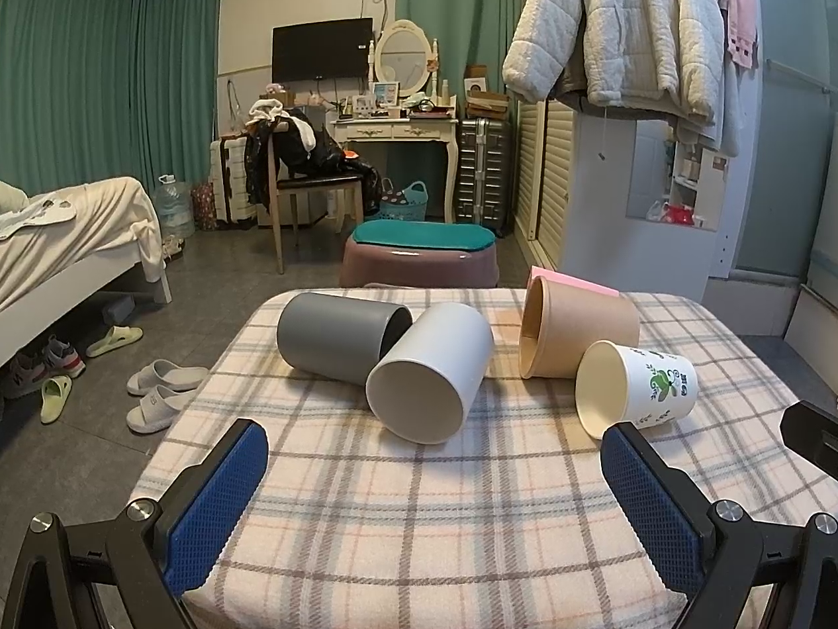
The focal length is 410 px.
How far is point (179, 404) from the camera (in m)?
0.956
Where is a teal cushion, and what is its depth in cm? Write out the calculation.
Location: (424, 236)
Opposite edges: (353, 232), (495, 238)
Span in the image = √((495 − 353)² + (238 − 232)²) = 142 px
True span ≈ 31.1 cm
Depth = focal length × true span ÷ span in the image = 410 × 31.1 ÷ 142 = 89.8 cm
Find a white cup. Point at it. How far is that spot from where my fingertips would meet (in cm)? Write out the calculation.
Where the fingertips would meet: at (432, 414), depth ≈ 13.1 cm
White cup: at (432, 379), depth ≈ 25.1 cm
Ahead = object depth − fingertip depth = 25.1 − 13.1 = 12.0 cm
Right of the fingertips ≈ 0.0 cm
Down from the fingertips ≈ 0.9 cm
Straight-line distance = √(ahead² + right² + down²) = √(12.0² + 0.0² + 0.9²) = 12.0 cm
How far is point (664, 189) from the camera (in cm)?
128.4
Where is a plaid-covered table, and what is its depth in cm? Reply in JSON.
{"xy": [422, 518], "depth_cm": 22.1}
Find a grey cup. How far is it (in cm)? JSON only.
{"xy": [336, 337], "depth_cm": 30.8}
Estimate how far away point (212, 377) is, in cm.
33.5
